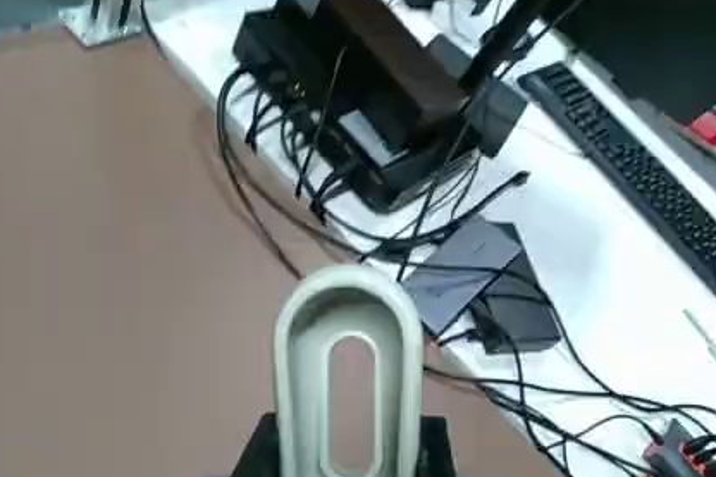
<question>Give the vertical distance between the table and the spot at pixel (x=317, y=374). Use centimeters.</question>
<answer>about 37.5 cm</answer>
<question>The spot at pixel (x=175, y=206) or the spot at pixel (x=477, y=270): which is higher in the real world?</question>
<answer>the spot at pixel (x=477, y=270)</answer>
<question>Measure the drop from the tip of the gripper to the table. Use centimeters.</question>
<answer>about 35.8 cm</answer>
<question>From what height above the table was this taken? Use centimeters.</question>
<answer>about 49.8 cm</answer>
